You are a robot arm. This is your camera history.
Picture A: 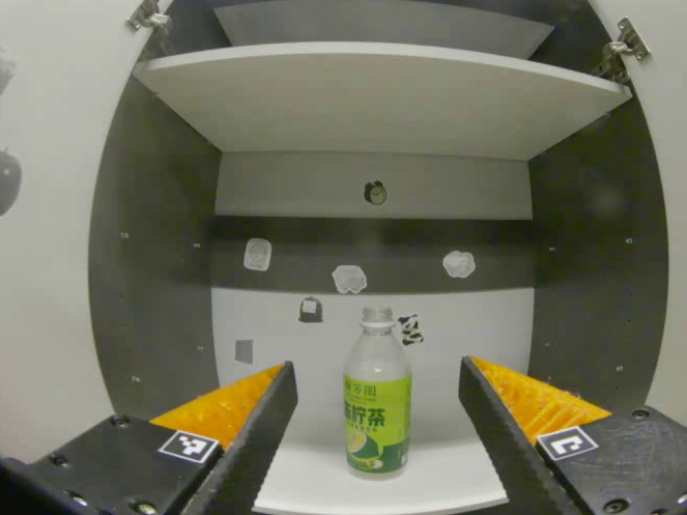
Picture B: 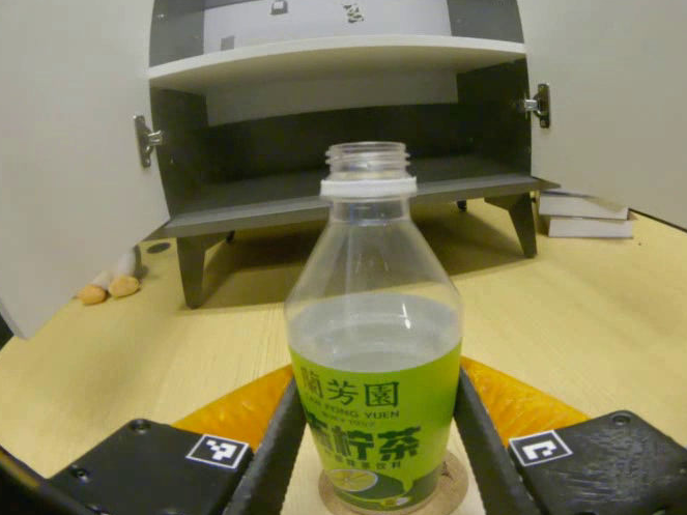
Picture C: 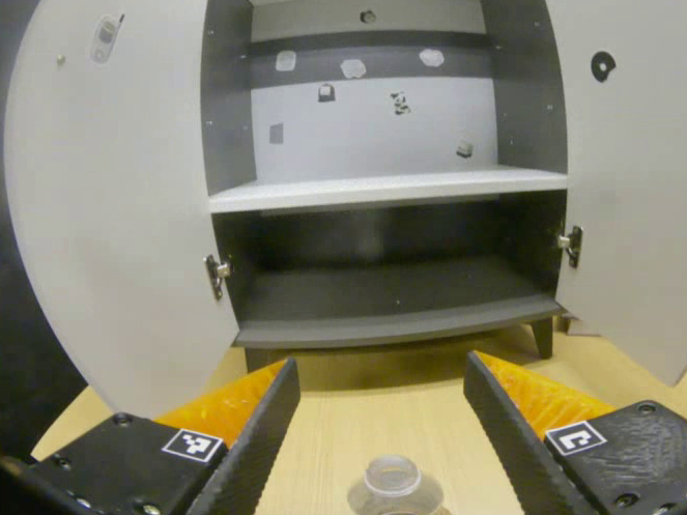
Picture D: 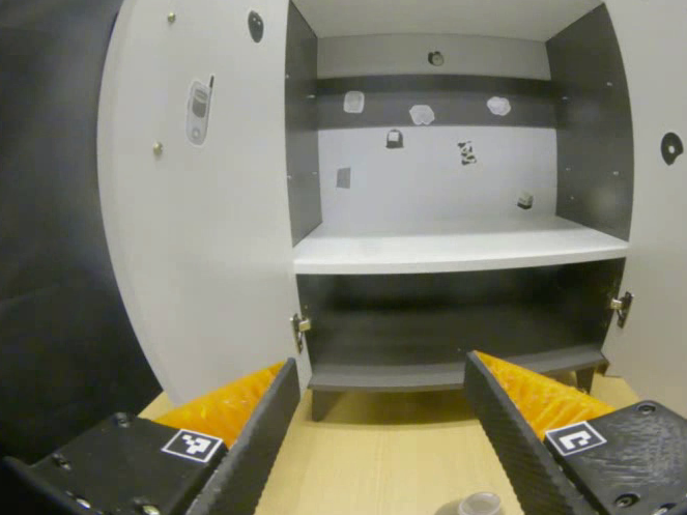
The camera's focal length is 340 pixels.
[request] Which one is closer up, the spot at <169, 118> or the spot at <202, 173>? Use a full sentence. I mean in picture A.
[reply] Comparing the spot at <169, 118> and the spot at <202, 173>, the smaller distance from the camera belongs to the spot at <169, 118>.
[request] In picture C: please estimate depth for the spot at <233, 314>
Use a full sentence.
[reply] In camera coordinates, the spot at <233, 314> has a depth of 0.405 m.
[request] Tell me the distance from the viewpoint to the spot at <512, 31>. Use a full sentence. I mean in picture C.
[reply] The estimated depth of the spot at <512, 31> from the camera is 0.375 m.
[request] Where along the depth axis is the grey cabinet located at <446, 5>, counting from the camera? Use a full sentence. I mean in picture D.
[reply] The grey cabinet located at <446, 5> sits 0.359 m from the camera.
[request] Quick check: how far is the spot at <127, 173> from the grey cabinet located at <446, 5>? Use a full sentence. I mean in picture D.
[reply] The spot at <127, 173> and the grey cabinet located at <446, 5> are 0.532 m apart.
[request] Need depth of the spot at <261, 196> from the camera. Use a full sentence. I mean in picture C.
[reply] From where the picture was taken, the spot at <261, 196> is about 0.350 m away.
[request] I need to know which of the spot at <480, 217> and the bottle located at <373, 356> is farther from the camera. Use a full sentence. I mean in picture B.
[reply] Comparing the spot at <480, 217> with the bottle located at <373, 356>, the object at greater depth is the spot at <480, 217>.
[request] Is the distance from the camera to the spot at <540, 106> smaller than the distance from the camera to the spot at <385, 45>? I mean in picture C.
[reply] yep
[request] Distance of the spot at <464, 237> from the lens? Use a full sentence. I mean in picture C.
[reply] The camera's distance to the spot at <464, 237> comes out to 0.583 m.
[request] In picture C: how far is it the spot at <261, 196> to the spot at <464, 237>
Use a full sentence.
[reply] Between the spot at <261, 196> and the spot at <464, 237>, the distance is 0.394 m.
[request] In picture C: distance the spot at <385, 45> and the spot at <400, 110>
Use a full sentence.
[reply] Taking depth into account, the spot at <385, 45> and the spot at <400, 110> are 0.152 m apart.
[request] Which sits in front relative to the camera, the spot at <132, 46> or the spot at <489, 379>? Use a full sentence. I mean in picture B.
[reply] Of the spot at <132, 46> and the spot at <489, 379>, the lower depth value goes to the spot at <489, 379>.
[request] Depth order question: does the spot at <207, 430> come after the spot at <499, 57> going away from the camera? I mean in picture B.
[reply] nope
